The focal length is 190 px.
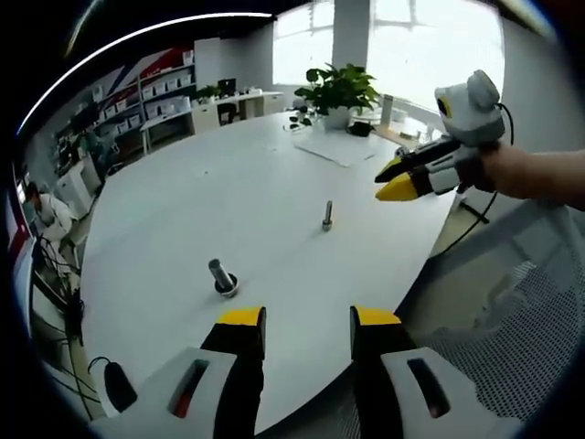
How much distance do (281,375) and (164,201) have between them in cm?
50.6

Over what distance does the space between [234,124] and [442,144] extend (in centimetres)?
112.1

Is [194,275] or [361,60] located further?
[361,60]

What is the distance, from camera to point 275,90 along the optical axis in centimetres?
363.2

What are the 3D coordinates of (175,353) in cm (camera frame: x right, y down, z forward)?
(-18.2, 18.6, 18.0)

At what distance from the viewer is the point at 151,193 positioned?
469mm

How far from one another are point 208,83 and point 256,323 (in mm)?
5975

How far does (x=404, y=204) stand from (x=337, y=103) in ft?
2.075

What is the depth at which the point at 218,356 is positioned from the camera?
2.23 inches

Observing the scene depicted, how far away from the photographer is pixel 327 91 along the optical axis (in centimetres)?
77.1

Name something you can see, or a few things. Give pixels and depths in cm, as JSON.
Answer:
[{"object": "table", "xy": [183, 192], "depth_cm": 46.6}, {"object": "threaded stud", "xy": [327, 218], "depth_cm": 35.8}]

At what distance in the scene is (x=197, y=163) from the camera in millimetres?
606

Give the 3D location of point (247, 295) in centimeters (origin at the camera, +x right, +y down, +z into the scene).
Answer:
(-8.5, 10.9, 26.4)

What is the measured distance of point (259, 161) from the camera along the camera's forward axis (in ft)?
1.939

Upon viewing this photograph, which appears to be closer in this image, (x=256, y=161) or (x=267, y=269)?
(x=267, y=269)

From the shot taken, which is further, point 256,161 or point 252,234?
point 256,161

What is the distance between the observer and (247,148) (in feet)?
2.233

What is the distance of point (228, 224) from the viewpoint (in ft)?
1.227
